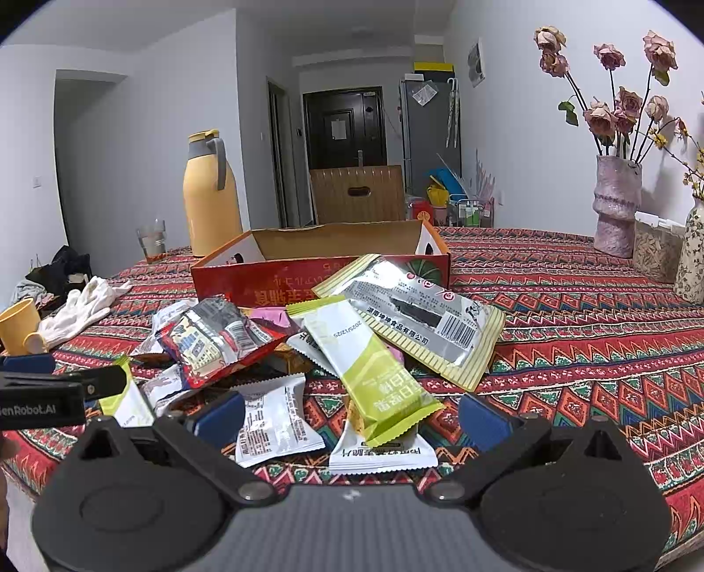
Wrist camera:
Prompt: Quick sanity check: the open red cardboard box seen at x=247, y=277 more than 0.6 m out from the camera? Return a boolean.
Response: False

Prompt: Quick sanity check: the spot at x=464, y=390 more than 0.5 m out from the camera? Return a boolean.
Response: False

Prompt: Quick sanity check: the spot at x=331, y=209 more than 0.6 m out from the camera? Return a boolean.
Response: True

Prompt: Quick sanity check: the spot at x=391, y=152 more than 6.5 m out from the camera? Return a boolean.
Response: False

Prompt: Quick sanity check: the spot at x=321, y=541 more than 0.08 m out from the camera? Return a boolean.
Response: False

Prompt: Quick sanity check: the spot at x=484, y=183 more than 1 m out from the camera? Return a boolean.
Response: True

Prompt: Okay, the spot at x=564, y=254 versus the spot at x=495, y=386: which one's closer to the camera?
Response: The spot at x=495, y=386, by the look of it.

